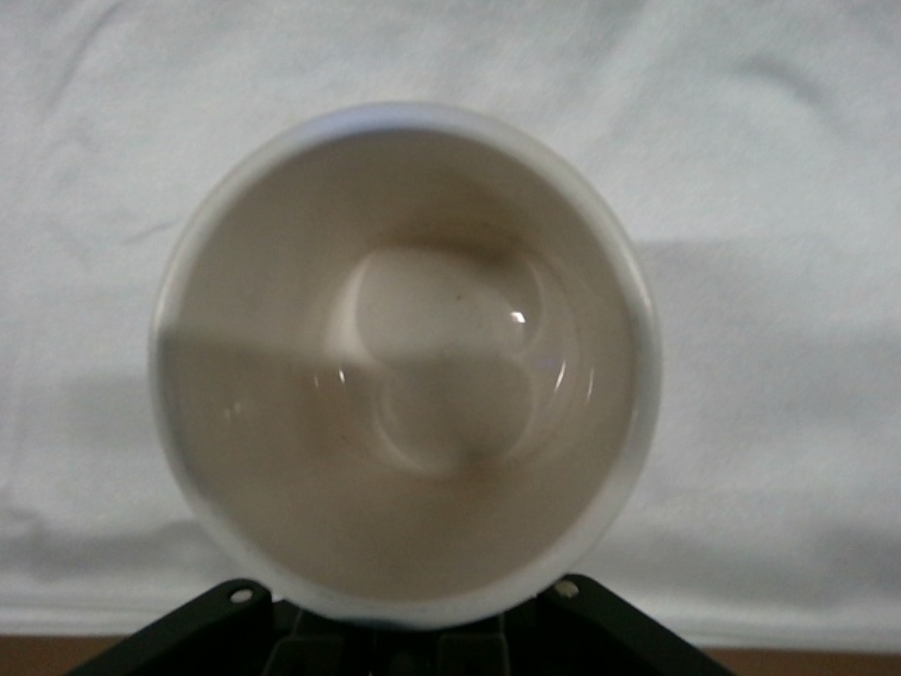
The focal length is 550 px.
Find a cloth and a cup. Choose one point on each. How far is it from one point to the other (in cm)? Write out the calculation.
Cloth: at (734, 127), depth ≈ 20.5 cm
Cup: at (404, 345), depth ≈ 18.4 cm
Offset across the image ≈ 14.8 cm
Depth offset = 20.5 - 18.4 = 2.1 cm
Straight-line distance = sqrt(offset across the image^2 + depth offset^2) = sqrt(14.8^2 + 2.1^2) = 14.9 cm
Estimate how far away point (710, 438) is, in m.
0.206
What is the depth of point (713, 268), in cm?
20.7
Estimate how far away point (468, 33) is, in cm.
21.8
